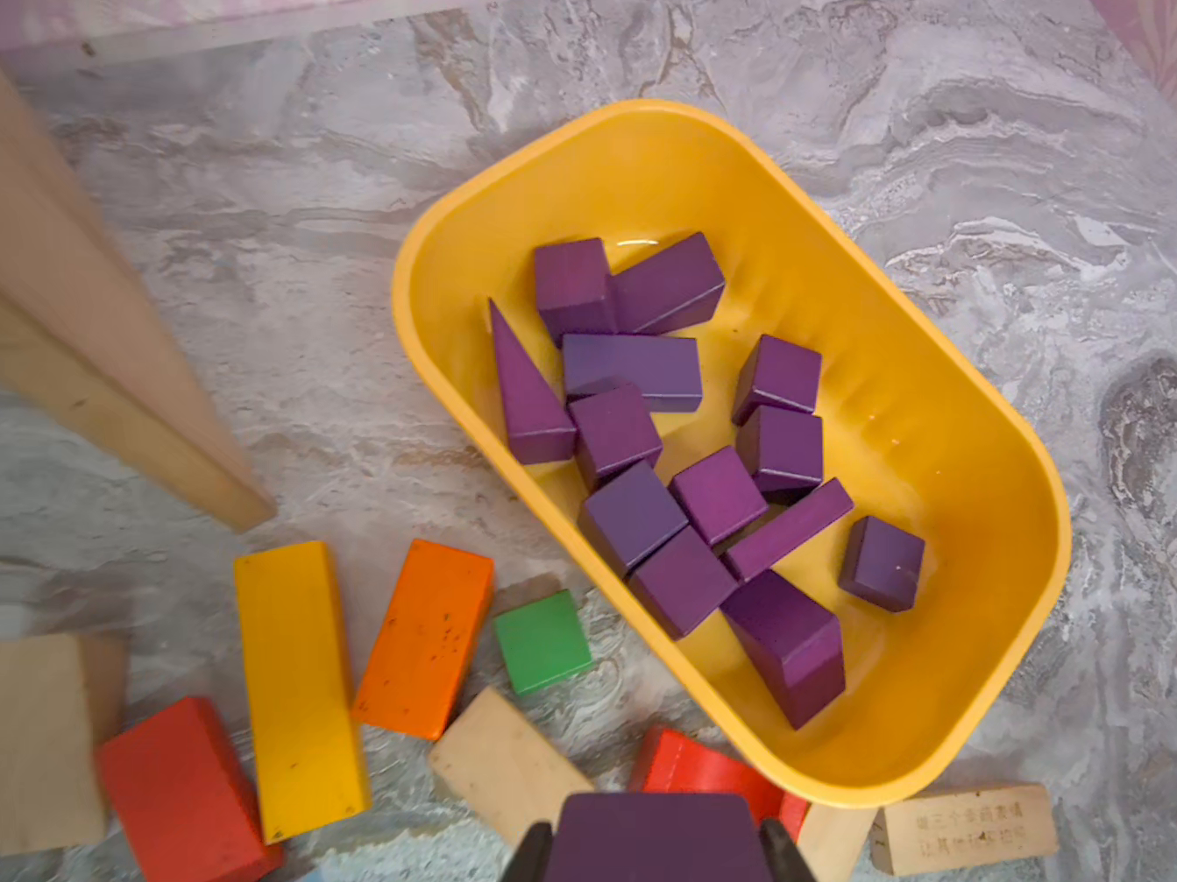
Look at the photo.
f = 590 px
**Which way along the image's horizontal axis does the shallow yellow-orange plastic storage bin at (643,174) need to go to meet the orange block at (439,604)? Reply with left or right.**
left

**Do you think the orange block at (439,604) is too wide for the gripper fingers if they open to 43 millimeters?**
No.

**To land on the orange block at (439,604), should the shallow yellow-orange plastic storage bin at (643,174) move up or down on screen?**
down

